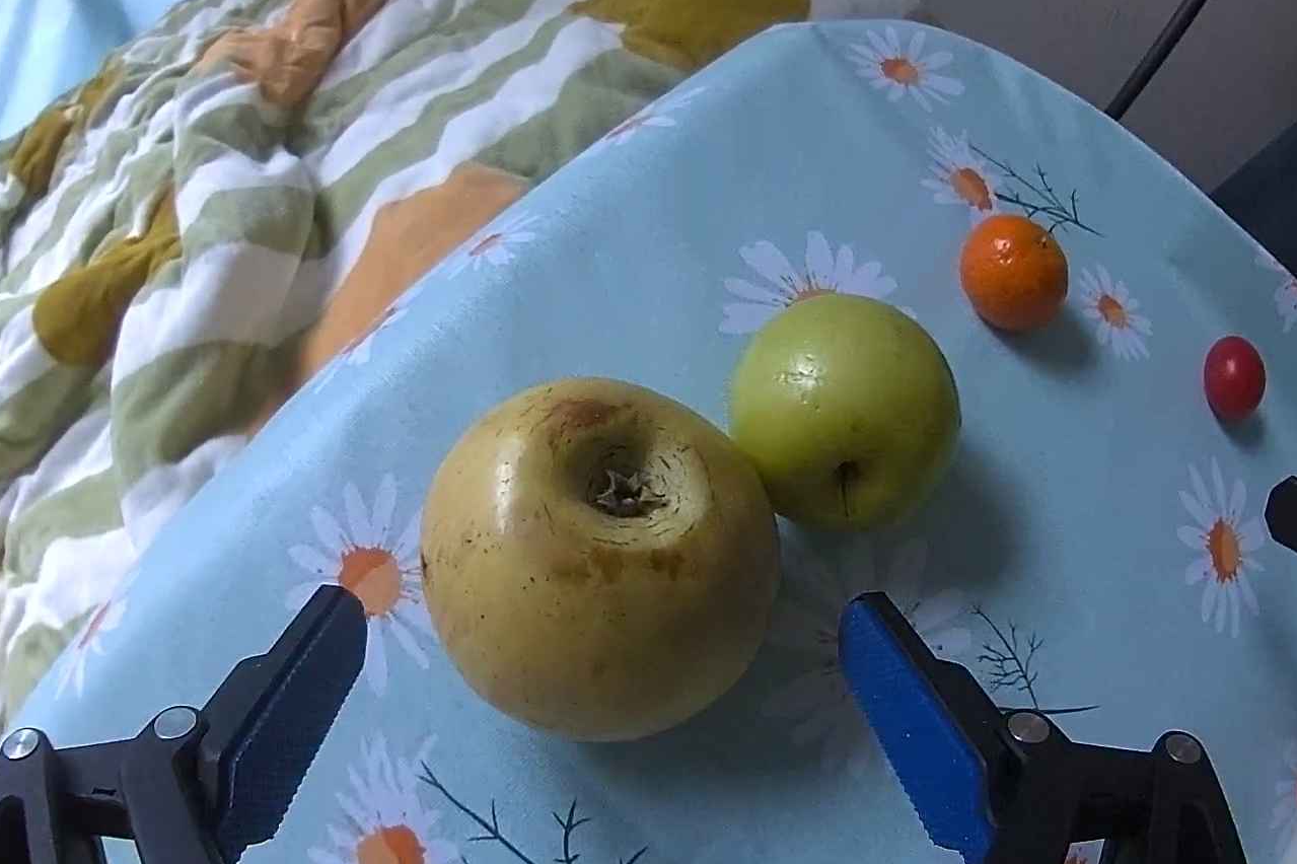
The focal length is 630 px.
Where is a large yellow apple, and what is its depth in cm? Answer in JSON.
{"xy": [599, 558], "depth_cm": 9.1}
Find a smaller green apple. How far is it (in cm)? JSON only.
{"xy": [845, 410], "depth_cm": 11.4}
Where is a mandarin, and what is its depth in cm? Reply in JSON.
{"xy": [1014, 273], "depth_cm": 15.2}
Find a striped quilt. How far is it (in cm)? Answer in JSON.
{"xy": [204, 157], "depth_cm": 41.0}
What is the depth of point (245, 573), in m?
0.151
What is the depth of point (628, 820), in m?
0.124
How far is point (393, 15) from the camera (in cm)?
54.9
